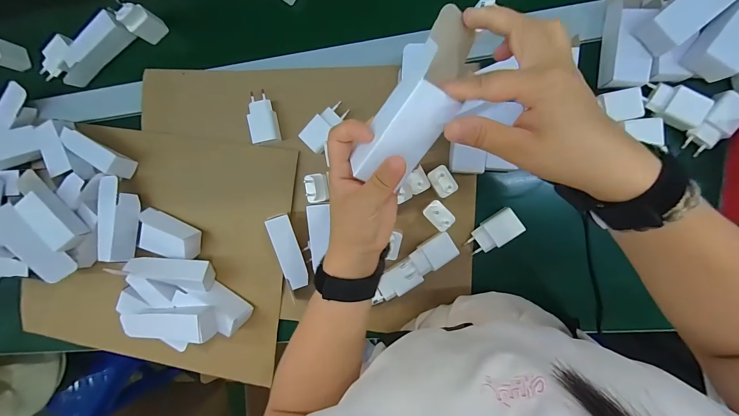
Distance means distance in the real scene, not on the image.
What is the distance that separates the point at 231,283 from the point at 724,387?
55.4cm

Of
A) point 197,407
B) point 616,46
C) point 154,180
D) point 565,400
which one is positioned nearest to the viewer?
point 565,400

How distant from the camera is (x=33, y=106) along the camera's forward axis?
0.531 m

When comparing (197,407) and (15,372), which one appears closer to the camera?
(15,372)

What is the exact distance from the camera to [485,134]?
0.207 meters

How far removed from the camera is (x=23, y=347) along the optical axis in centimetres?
63.1

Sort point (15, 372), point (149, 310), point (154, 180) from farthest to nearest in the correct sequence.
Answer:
1. point (15, 372)
2. point (154, 180)
3. point (149, 310)

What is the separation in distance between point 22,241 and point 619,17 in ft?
2.846

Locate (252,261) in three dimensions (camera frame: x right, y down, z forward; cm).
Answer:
(-19.0, 8.6, 50.7)

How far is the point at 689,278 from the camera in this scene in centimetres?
22.6

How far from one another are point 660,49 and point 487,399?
457 millimetres

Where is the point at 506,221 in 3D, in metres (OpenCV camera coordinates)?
(0.187, 0.018, 0.429)

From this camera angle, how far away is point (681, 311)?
0.790ft

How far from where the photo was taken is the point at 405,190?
40.7 centimetres

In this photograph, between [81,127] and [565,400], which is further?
[81,127]

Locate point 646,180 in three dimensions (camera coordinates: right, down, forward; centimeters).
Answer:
(16.5, -1.6, 18.7)

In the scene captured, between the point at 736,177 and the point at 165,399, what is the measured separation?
149.6cm

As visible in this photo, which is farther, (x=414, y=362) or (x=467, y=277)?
(x=467, y=277)

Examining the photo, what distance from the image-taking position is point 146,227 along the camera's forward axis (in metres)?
0.494

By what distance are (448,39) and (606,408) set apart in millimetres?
249

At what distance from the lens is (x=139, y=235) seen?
49.9 cm

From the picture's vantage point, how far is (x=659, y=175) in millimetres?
186

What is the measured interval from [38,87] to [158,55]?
0.628ft
